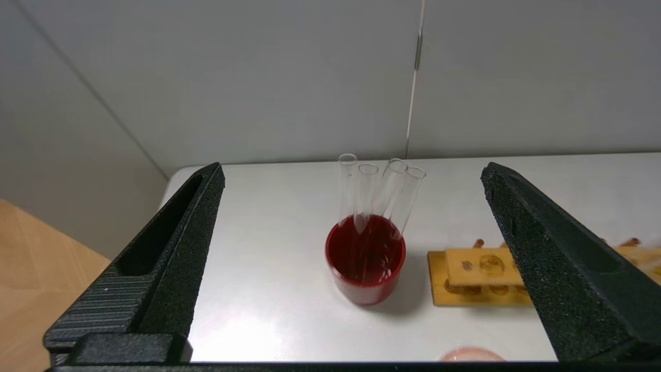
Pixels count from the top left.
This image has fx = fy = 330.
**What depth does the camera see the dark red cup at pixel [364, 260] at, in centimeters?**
~40.5 cm

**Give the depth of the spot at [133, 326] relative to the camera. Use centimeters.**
~6.5 cm

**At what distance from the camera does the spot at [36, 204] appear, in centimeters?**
~68.8 cm

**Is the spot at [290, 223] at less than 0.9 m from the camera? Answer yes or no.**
Yes

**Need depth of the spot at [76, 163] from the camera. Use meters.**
~0.560 m

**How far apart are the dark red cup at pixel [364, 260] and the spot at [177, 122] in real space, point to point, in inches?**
~12.8 in

